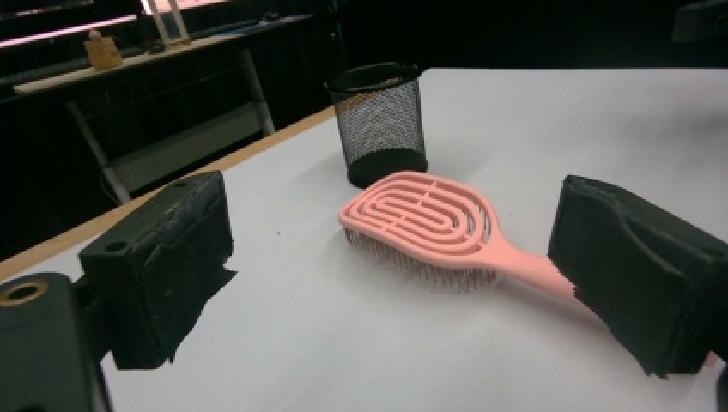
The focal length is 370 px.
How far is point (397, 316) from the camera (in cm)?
22.3
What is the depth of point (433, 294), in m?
0.233
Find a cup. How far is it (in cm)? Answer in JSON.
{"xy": [380, 124], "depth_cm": 32.9}
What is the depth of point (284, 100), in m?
1.950
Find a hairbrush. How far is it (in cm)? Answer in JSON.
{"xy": [430, 222], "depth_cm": 24.3}
